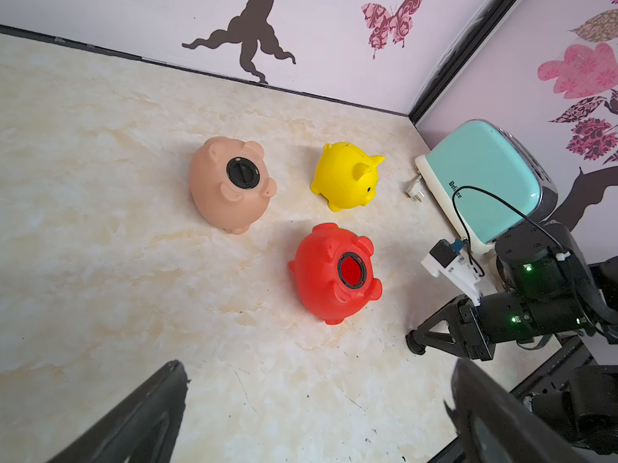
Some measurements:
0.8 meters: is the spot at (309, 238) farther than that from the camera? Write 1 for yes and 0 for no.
0
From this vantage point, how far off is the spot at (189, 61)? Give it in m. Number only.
0.583
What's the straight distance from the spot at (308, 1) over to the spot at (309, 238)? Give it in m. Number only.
0.519
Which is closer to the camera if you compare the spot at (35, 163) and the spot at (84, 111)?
spot at (35, 163)
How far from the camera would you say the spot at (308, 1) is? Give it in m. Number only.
0.581
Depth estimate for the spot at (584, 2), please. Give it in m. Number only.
0.588
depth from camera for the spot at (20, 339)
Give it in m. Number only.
0.270
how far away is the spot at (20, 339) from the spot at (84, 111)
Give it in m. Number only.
0.304
